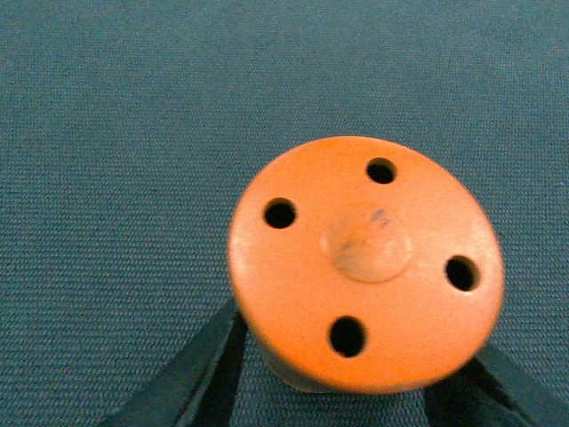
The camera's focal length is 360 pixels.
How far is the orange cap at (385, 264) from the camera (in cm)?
6.7
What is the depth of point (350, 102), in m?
0.19
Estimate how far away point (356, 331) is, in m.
0.06
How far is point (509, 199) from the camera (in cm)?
16.1
